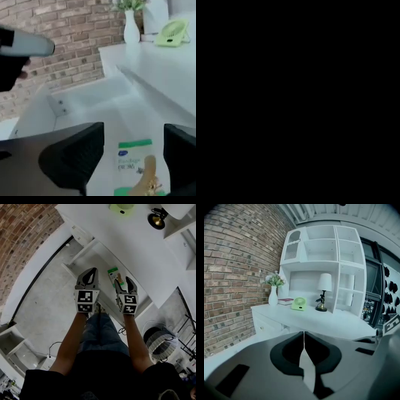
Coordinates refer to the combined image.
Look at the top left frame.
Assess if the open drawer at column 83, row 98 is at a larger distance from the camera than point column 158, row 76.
yes
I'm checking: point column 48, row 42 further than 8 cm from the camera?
yes
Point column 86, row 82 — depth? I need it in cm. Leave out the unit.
95.1
